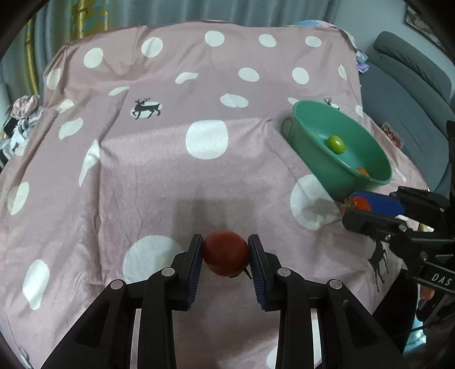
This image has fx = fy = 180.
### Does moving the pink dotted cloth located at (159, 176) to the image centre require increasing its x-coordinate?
yes

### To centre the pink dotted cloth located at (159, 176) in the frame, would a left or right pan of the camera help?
left

